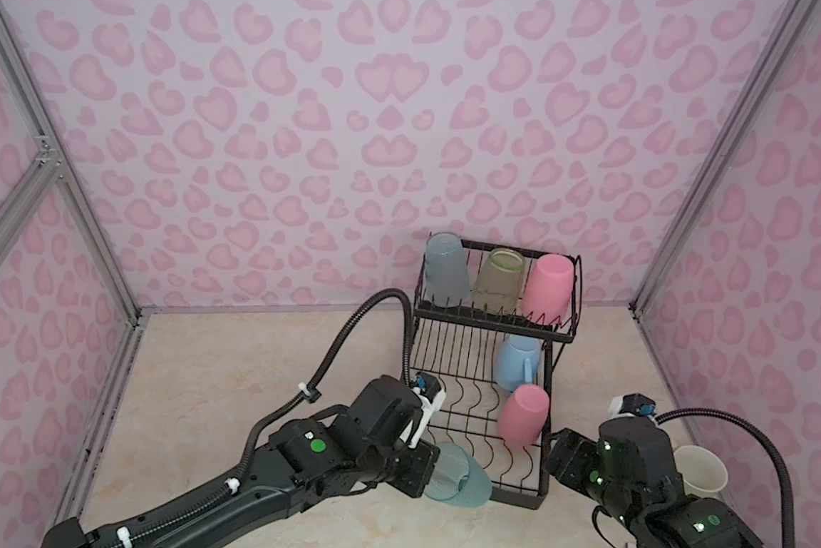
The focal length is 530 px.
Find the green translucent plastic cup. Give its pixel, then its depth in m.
(494, 294), 0.938 m
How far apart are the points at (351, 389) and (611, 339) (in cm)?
61.0
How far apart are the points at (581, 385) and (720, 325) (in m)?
0.274
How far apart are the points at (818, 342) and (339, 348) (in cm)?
75.4
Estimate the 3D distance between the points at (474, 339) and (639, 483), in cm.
60.0
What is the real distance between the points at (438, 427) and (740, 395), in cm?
54.6
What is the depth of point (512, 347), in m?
0.989
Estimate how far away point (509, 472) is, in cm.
94.6
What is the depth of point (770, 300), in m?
0.896
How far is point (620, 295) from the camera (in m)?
1.249
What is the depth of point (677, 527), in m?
0.514
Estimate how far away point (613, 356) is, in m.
1.142
